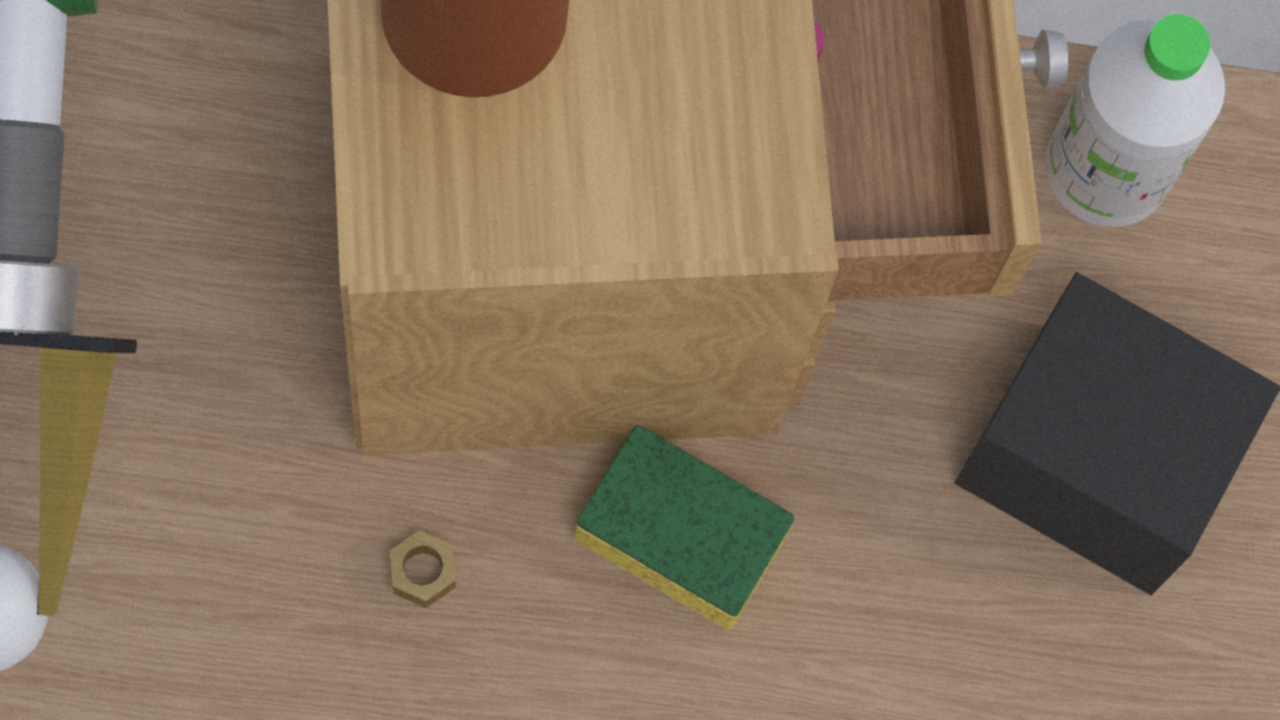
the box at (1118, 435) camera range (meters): 1.5
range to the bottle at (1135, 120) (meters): 1.5
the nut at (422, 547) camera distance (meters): 1.6
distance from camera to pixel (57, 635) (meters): 1.6
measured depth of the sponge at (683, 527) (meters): 1.6
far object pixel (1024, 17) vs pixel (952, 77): pixel (1024, 17)
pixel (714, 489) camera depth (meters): 1.6
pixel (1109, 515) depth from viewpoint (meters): 1.5
